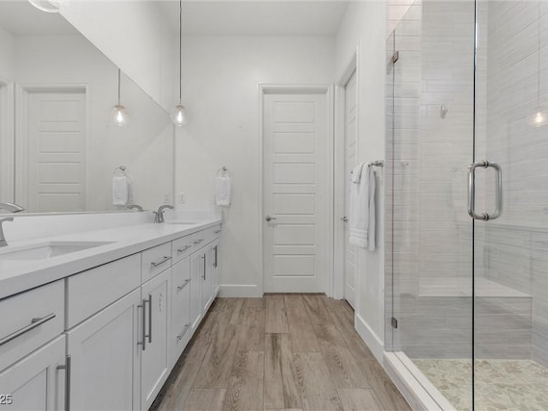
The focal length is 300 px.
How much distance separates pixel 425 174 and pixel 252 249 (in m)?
1.97

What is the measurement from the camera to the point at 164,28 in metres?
3.01

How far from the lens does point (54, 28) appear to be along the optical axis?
1.47m

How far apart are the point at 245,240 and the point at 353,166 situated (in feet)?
4.54

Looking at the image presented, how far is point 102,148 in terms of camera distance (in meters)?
1.93

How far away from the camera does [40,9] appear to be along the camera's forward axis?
1405 millimetres

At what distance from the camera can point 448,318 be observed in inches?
69.1

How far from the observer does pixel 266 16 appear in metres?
2.96

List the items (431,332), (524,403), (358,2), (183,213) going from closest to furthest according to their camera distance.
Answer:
1. (524,403)
2. (431,332)
3. (358,2)
4. (183,213)

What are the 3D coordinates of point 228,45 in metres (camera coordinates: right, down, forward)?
(-0.50, -1.77, 3.26)

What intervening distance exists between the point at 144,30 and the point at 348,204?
8.27ft

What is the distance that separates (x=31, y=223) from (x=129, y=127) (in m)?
1.15

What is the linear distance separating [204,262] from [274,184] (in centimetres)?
130

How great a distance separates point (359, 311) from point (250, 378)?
1.07 m

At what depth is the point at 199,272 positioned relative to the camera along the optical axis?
2.26m

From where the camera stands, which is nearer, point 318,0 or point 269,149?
point 318,0

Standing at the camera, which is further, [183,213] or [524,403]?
[183,213]

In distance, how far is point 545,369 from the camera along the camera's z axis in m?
1.59

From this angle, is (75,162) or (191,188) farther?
(191,188)

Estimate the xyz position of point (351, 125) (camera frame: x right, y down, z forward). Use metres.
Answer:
(0.78, -0.81, 3.03)

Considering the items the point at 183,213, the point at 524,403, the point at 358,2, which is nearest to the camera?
the point at 524,403

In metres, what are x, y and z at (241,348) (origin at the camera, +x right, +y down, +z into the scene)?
(-0.23, 0.98, 2.02)

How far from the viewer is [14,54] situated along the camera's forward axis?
126 centimetres
